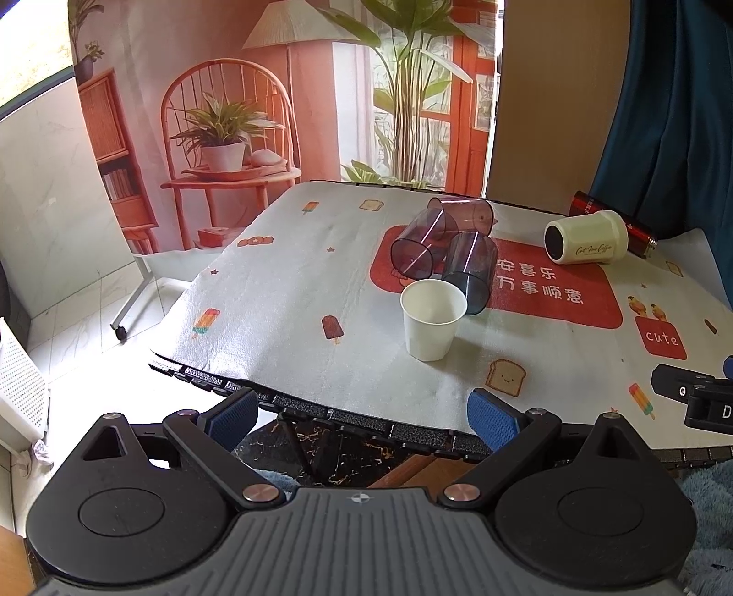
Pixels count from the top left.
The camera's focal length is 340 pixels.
Operator: What's the camera's distance to the red bottle? Report lengths in centimetres. It may not be in the frame, in which case answer 'missing'.
Robot: 46.9
Operator: Where in the image do you see a cream coffee cup, and how far from the camera (in centimetres)? It may not be in the frame, in which case answer 'missing'.
Robot: (586,238), 42.4 cm
Operator: Find the distance between the spot at pixel (178,159) and the spot at pixel (248,212). Report lengths in centimetres.
Robot: 27.5
